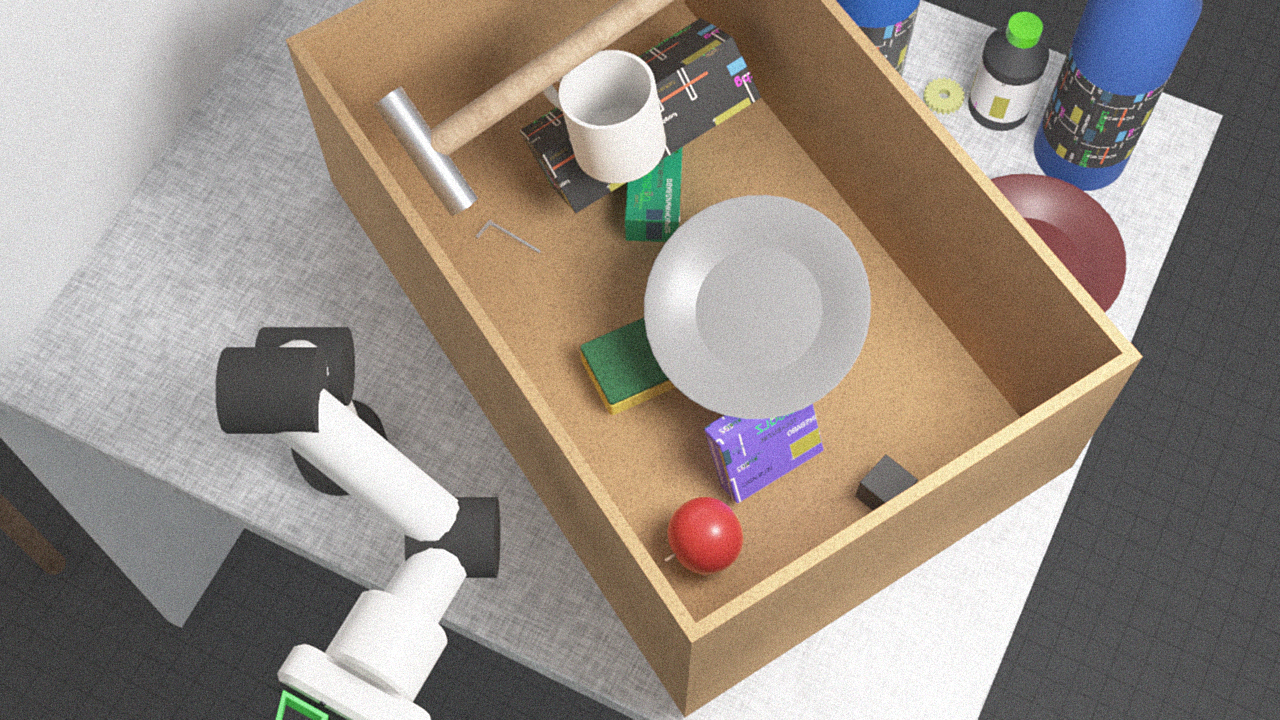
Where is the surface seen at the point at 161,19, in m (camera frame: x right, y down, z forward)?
(-0.425, -0.303, 1.461)

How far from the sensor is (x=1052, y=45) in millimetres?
2455

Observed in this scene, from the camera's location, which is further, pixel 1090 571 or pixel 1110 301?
pixel 1090 571

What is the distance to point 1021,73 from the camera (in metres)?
1.483

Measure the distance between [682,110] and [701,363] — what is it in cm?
24.0

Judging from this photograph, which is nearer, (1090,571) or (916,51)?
(916,51)

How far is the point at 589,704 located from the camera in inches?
79.92

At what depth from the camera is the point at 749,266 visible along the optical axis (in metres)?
1.387

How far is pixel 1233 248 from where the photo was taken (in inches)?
90.74

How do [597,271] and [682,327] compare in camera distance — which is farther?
[597,271]

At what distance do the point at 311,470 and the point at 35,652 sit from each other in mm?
879

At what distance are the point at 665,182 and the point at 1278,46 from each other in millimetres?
1372

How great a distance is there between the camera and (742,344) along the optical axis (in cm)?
137.9

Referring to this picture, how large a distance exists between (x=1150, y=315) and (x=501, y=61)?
113.0 cm

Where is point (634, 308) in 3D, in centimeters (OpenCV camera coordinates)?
(-0.5, -4.6, 147.9)

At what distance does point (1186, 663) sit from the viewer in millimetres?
2050

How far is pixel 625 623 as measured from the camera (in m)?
1.342
